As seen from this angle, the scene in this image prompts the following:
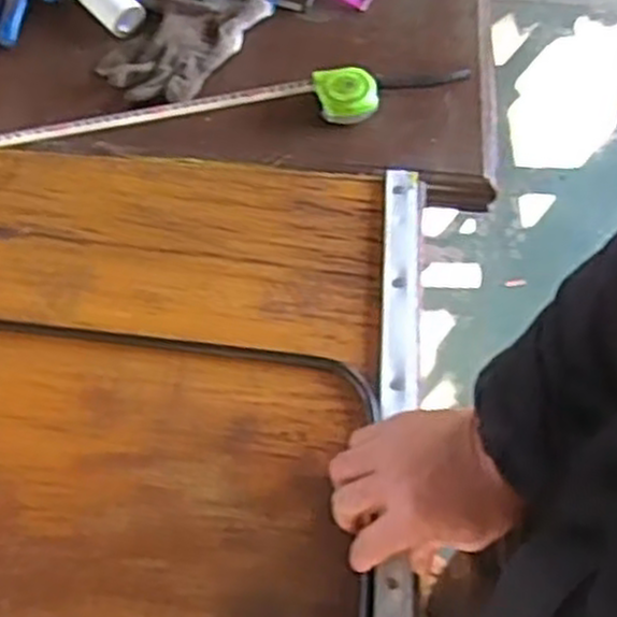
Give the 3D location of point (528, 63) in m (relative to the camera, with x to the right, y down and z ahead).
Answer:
(0.476, -0.530, 1.764)

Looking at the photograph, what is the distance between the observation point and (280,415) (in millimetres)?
718

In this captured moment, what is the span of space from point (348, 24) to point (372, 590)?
0.547 m

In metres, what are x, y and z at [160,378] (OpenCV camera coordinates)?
(-0.126, 0.057, 0.717)

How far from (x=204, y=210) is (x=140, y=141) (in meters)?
0.104

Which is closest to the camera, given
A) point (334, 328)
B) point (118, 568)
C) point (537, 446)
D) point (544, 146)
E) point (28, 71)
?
point (537, 446)

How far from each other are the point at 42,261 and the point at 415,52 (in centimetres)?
43.5

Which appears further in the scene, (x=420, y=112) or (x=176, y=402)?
(x=420, y=112)

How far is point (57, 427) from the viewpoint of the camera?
27.82 inches

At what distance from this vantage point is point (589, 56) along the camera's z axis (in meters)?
1.799

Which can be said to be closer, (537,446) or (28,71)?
(537,446)

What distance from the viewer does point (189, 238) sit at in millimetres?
765

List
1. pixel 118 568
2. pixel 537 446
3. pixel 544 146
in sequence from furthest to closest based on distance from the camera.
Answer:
pixel 544 146, pixel 118 568, pixel 537 446

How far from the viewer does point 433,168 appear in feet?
2.645

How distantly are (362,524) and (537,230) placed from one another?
108.9cm

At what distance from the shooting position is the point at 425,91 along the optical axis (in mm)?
832

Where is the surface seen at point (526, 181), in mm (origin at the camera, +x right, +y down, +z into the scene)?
(430, -256, 1653)

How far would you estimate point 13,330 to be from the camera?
728mm

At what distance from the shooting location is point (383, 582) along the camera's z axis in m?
0.675

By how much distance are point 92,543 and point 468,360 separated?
3.160 ft

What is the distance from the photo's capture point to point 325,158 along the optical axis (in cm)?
79.5

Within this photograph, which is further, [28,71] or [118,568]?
[28,71]

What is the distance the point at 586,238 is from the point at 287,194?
3.243ft
